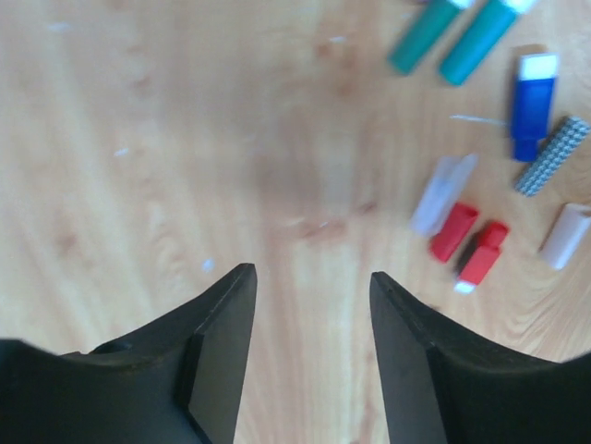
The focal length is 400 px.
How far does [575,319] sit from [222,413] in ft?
0.653

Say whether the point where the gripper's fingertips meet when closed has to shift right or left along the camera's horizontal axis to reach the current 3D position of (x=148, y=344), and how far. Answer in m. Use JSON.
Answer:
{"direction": "left", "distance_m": 0.034}

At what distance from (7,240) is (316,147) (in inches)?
9.62

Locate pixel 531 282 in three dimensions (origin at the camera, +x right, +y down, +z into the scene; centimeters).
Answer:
(12.3, 3.1, 20.1)

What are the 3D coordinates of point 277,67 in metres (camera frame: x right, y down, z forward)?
(-0.008, -0.068, 0.178)

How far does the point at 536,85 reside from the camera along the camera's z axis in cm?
14.4

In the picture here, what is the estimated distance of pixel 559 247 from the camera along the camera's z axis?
0.178m

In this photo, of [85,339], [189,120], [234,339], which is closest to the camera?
[234,339]

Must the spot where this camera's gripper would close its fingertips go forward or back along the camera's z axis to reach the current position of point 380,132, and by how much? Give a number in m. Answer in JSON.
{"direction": "forward", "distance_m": 0.032}

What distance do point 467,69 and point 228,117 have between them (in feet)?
0.359

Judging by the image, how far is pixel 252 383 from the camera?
0.312m

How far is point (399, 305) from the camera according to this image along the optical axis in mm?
101

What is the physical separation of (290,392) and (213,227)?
0.152 meters

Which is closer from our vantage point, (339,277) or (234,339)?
(234,339)

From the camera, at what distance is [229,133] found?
20.1 cm

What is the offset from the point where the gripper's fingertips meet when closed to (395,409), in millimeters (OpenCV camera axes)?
(20, 27, -50)

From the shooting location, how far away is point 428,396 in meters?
0.072

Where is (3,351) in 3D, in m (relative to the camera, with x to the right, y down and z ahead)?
(-0.026, 0.011, 0.036)

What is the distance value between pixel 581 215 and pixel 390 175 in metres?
0.084

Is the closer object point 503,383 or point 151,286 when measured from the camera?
point 503,383

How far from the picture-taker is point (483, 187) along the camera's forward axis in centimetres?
18.1

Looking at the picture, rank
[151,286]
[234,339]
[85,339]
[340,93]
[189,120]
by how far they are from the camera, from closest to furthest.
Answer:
[234,339] < [340,93] < [189,120] < [151,286] < [85,339]

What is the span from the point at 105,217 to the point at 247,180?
0.105 m

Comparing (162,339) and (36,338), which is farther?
(36,338)

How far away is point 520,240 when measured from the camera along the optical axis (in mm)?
190

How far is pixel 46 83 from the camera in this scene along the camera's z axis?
0.214 meters

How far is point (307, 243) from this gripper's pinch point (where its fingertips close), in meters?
0.077
